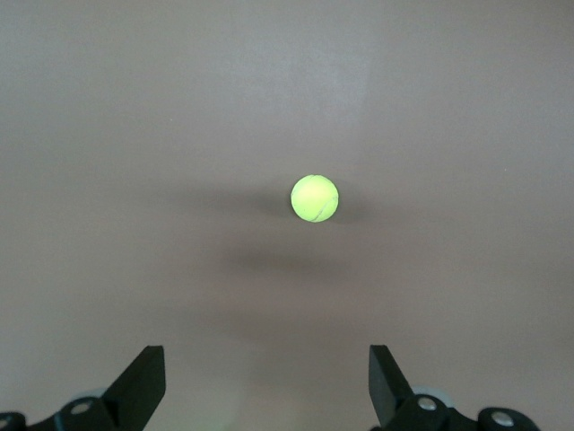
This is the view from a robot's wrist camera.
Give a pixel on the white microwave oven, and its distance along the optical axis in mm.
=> not visible
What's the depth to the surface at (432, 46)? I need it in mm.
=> 462
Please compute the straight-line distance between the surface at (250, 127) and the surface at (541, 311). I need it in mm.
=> 542
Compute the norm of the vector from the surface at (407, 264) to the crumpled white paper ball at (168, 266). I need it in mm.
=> can't see any crumpled white paper ball
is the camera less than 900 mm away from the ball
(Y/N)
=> Y
